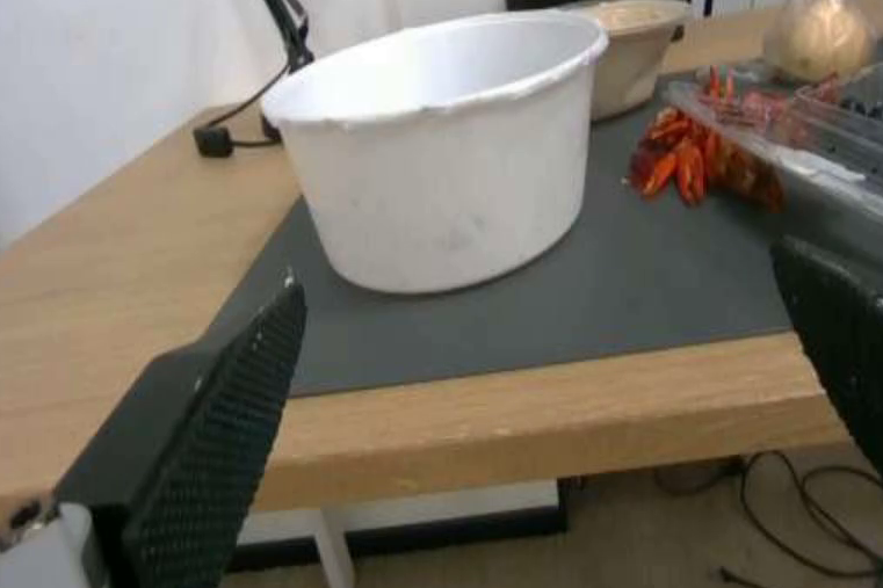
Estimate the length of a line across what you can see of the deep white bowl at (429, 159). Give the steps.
Physical size ~ 17.9 cm
Opposite edges: (305, 201), (589, 106)
Apparent size = sqrt((589 - 305)**2 + (201 - 106)**2) = 299 px
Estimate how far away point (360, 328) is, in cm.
32.5
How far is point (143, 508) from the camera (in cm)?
6.9
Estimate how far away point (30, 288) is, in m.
0.453
